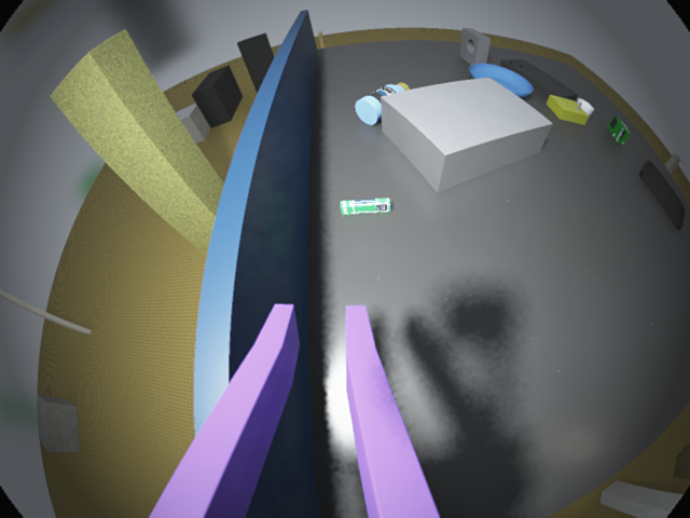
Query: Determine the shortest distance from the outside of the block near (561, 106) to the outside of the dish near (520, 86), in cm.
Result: 4.3 cm
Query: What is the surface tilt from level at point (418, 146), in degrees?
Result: 90°
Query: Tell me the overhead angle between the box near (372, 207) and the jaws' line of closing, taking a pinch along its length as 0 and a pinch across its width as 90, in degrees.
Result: 0°
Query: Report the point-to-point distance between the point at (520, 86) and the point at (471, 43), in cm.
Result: 16.8 cm
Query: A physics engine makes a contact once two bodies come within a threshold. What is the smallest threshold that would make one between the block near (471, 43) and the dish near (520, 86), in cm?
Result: 2.9 cm
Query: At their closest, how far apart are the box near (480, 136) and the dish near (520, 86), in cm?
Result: 5.2 cm
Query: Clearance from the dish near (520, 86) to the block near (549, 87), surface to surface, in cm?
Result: 4.6 cm
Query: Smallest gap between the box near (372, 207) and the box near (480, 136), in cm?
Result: 6.0 cm
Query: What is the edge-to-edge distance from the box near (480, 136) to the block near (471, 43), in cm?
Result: 20.1 cm
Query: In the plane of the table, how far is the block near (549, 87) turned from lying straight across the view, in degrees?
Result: 63°
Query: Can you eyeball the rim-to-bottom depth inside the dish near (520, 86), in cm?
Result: 2.5 cm
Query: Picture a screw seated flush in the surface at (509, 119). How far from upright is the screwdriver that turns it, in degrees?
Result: 0°
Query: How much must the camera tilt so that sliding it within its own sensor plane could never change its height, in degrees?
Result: 27°
